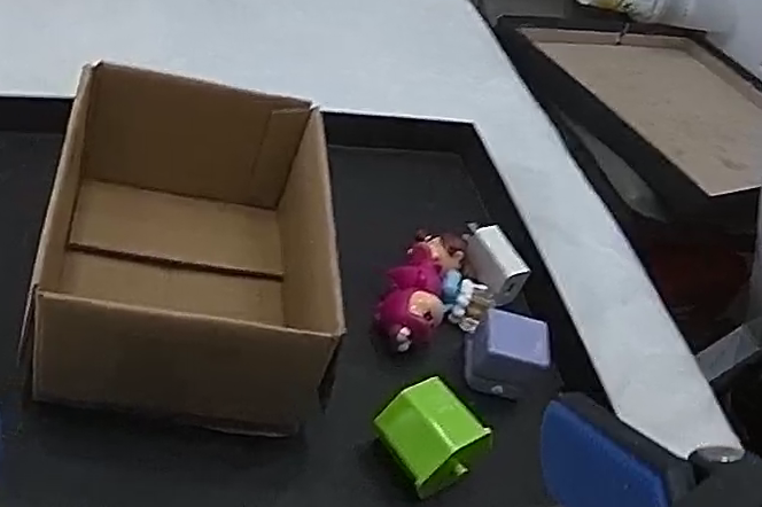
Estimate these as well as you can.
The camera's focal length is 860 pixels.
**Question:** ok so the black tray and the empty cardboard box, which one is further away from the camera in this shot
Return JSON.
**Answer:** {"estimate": "empty cardboard box"}

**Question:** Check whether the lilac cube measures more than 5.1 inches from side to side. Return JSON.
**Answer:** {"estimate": false}

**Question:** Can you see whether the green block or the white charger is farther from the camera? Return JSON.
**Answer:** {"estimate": "white charger"}

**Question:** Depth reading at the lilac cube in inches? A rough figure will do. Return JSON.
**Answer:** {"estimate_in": 19}

